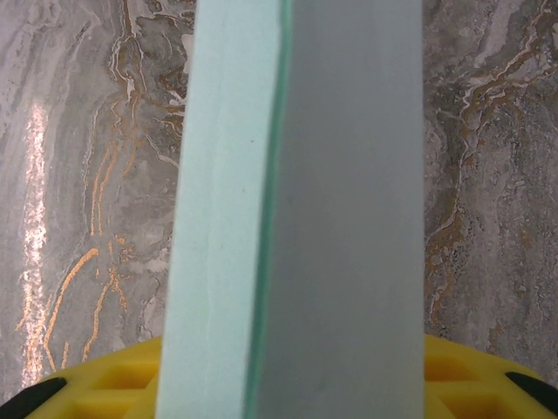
What depth does the camera see the point at (415, 74) at?
62 mm
How much greater is the camera distance to the point at (23, 387) than to the point at (437, 360)?
65 mm
Which lies at the greater depth: the point at (336, 244) or the point at (1, 277)?
the point at (1, 277)
Quick one: the point at (94, 239) nearer the lens than the point at (112, 397)? Yes or no?
no
